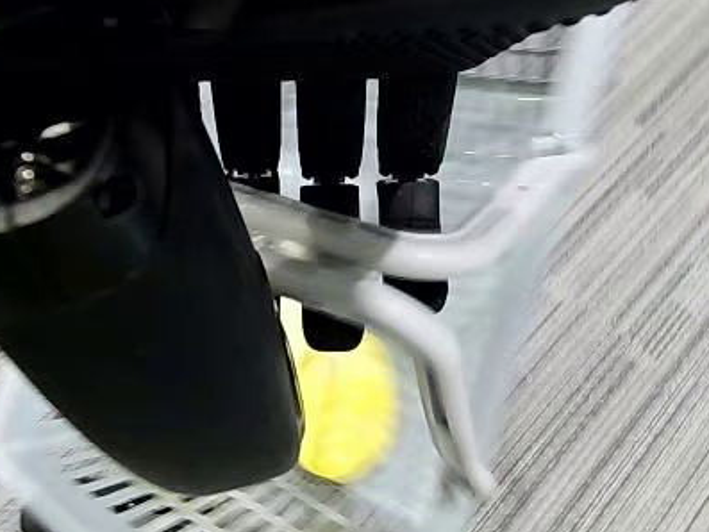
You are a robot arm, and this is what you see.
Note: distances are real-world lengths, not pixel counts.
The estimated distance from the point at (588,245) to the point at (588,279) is 44 mm.
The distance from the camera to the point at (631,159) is 744 mm.
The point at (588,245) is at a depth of 684 mm.
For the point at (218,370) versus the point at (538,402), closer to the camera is the point at (218,370).
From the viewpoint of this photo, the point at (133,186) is 57 mm away.
